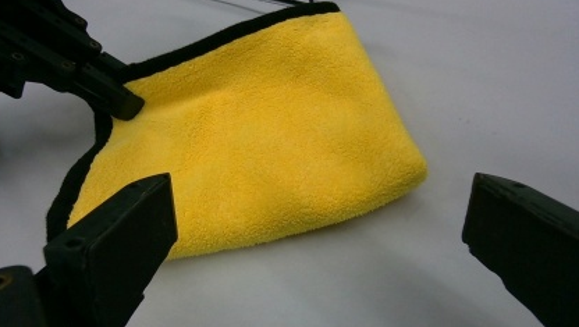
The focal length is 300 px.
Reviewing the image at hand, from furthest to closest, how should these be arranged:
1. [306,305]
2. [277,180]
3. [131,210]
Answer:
[277,180] → [306,305] → [131,210]

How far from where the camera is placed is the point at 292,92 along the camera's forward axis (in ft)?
0.653

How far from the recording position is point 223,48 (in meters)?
0.212

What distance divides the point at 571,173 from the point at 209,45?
0.747ft

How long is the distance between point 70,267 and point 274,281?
0.347ft

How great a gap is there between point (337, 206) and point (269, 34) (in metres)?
0.131

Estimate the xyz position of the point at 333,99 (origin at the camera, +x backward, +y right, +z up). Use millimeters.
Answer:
(-186, 27, 39)

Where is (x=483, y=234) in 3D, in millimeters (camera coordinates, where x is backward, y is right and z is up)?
(-83, 54, -20)

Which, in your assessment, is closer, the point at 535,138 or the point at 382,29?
the point at 535,138

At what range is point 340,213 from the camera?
5.80 inches

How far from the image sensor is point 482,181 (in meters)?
0.083

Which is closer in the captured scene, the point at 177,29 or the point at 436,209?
the point at 436,209

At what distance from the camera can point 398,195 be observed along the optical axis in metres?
0.149

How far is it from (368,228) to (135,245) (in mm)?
115

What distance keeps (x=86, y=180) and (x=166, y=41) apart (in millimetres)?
191

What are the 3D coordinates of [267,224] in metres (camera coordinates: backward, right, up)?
(-0.153, -0.011, -0.031)

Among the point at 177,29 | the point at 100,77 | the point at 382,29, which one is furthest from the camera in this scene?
the point at 177,29

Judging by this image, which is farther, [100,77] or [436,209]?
[100,77]

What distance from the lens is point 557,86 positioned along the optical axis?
18.6cm

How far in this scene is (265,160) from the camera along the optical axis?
170mm

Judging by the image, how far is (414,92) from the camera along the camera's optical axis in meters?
0.205

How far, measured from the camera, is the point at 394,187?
0.147 meters

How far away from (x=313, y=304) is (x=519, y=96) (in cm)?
17.6
